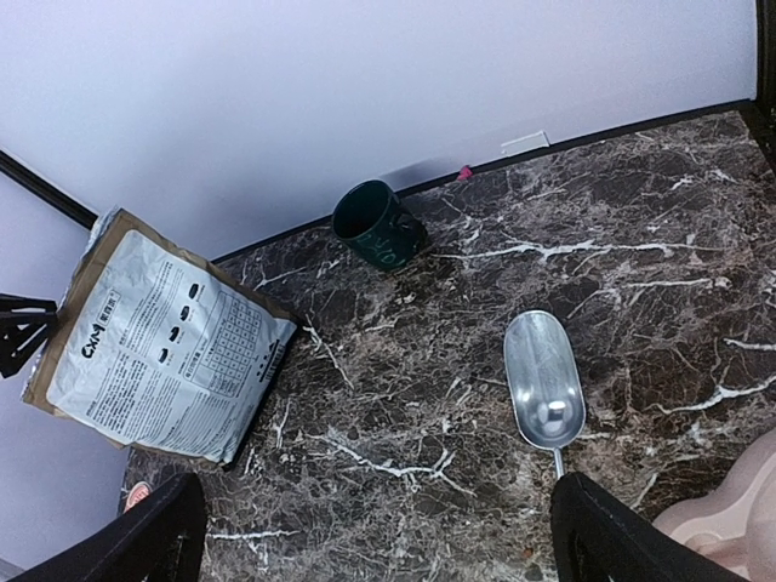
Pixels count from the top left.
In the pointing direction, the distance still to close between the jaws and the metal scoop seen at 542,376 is 19 cm.
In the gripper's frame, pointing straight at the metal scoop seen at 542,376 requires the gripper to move down.
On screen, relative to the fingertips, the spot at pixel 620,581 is lower.
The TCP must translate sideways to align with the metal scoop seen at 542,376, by 13 cm to the right.
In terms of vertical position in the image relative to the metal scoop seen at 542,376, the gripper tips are further down.
